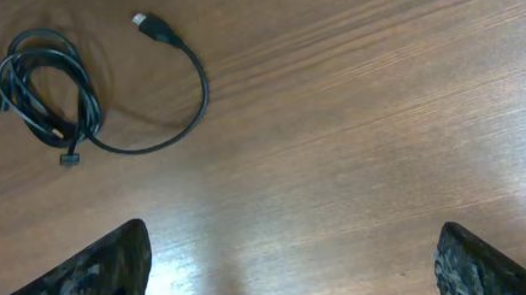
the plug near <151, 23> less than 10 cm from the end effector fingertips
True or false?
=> False
